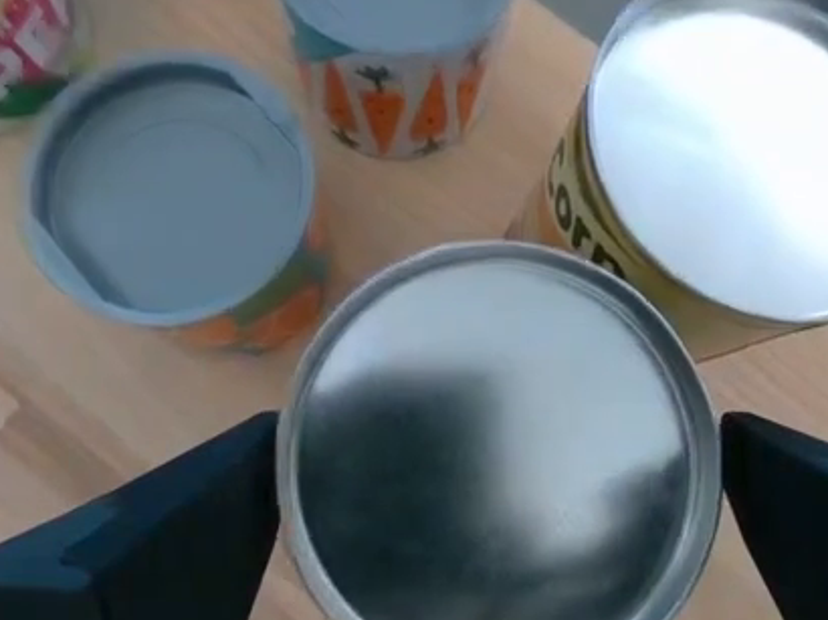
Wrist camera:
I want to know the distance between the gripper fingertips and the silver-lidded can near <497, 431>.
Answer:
Looks like 1.1 cm.
